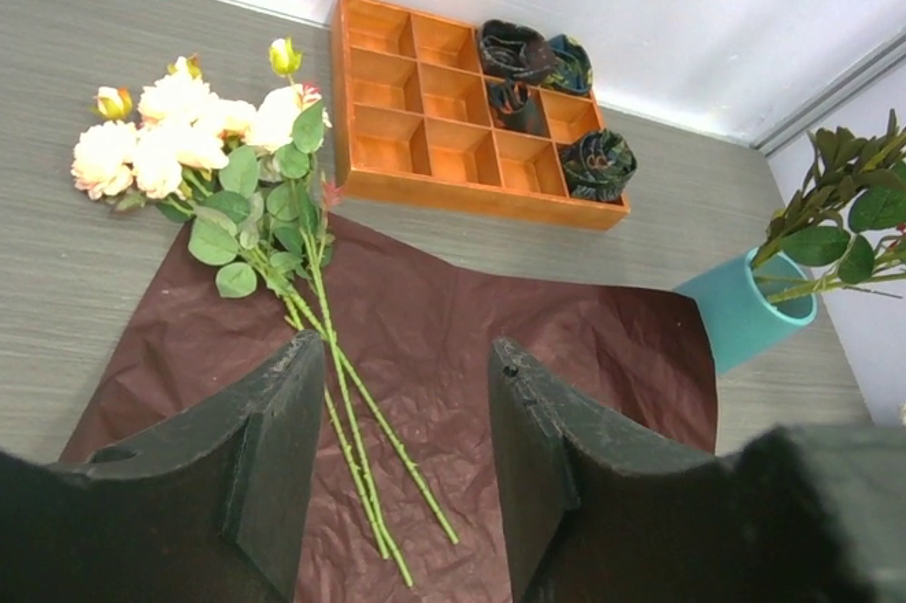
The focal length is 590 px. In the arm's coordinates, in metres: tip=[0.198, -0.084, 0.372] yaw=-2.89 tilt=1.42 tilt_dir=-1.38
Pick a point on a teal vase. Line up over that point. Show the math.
Teal vase: pixel (749, 322)
Where the gripper would land: (226, 532)
Gap right in the picture ≈ 0.355 m
Gap up in the picture ≈ 0.146 m
Picture right, in the arm's axes = (cos(yaw), sin(yaw)) = (cos(-2.89), sin(-2.89)) = (-0.969, -0.249)
Picture up, in the arm's axes = (-sin(yaw), cos(yaw)) = (0.249, -0.969)
Move = gap right · picture right + gap up · picture up = 0.355 · (-0.969, -0.249) + 0.146 · (0.249, -0.969) = (-0.308, -0.230) m
Goal = tip + move = (0.198, -0.084) + (-0.308, -0.230) = (-0.110, -0.314) m
Distance to move = √((-0.308)² + (-0.230)²) = 0.384 m
Lined up before the move (within 0.02 m)? 0.384 ≥ 0.02, so no
